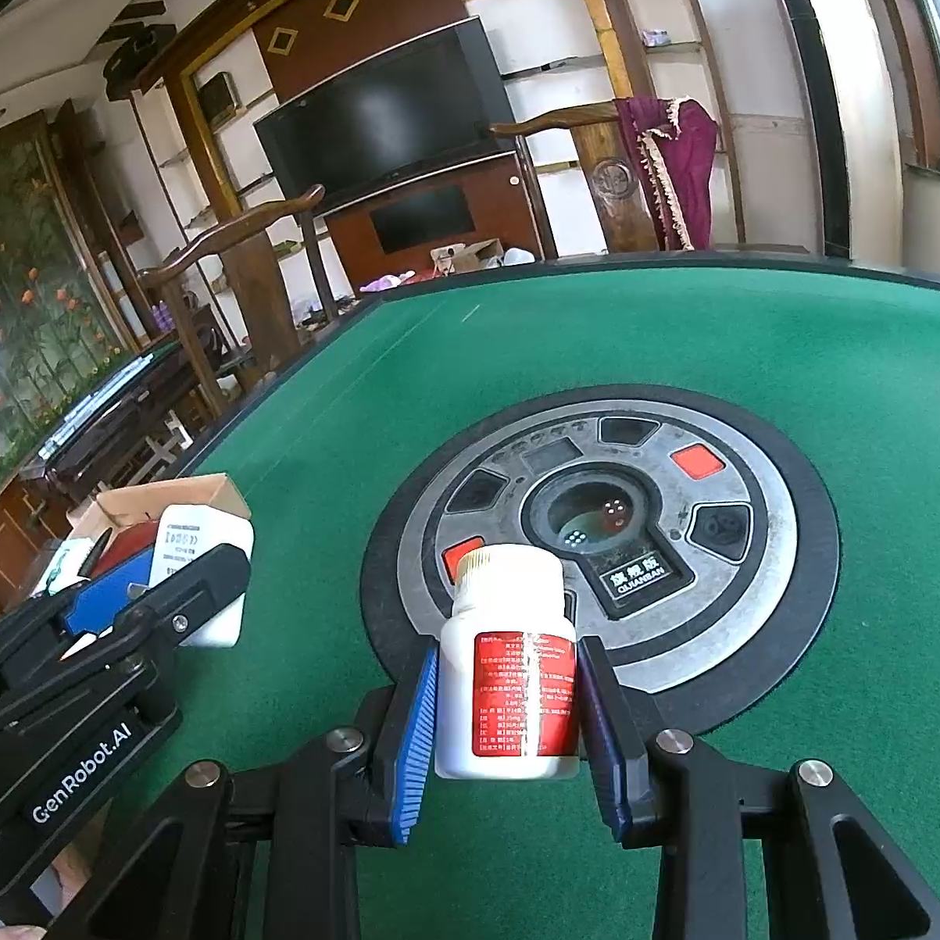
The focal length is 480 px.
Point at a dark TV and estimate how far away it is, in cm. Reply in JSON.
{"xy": [420, 119], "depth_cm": 150.2}
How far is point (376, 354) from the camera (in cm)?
47.2
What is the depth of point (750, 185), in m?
1.427
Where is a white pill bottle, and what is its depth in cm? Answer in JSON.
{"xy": [507, 716], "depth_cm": 9.5}
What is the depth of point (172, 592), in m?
0.117
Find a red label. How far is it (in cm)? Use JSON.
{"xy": [524, 673], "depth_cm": 9.9}
